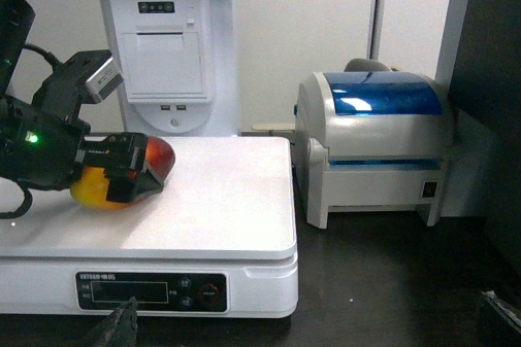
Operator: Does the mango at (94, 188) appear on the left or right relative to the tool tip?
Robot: left
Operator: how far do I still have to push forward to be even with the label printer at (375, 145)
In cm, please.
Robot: 38.8 centimetres
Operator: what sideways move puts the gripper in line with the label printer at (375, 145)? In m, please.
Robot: 0.113 metres right
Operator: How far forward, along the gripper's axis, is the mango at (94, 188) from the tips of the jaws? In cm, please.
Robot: 25.4 centimetres
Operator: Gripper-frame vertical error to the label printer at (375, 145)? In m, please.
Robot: 0.097 metres down
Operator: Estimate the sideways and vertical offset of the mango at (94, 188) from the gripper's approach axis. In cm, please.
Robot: 16.3 centimetres left, 9.0 centimetres down
